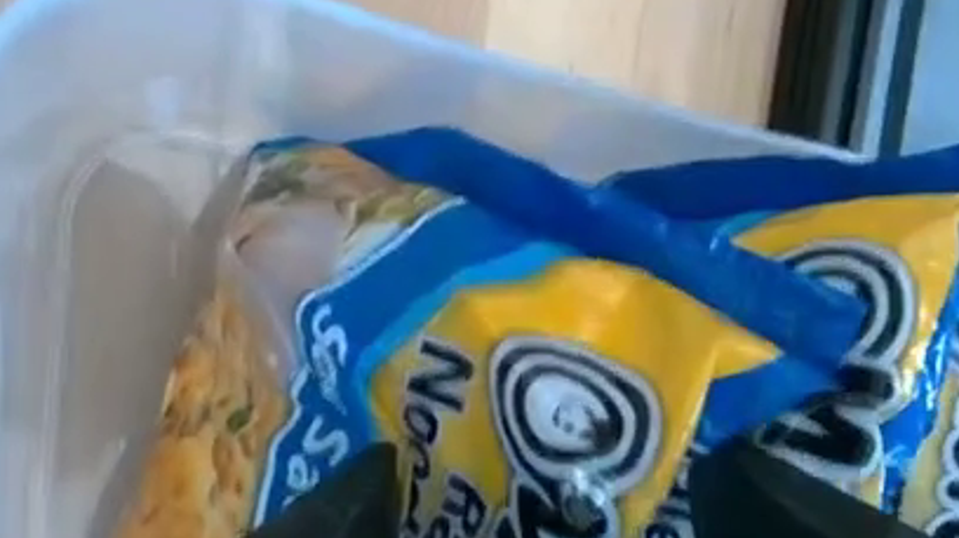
How much higher or lower than the tool line is the white bin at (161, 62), as seen by the wrist camera? I need it in mm. Answer: Estimate: 58 mm up.
My fingers vs the white bin: how far apart, left to right? I need it in mm. Answer: About 71 mm left.
How far does the white bin lie from the point of view of this shot? I need it in mm. Answer: It's about 149 mm away.
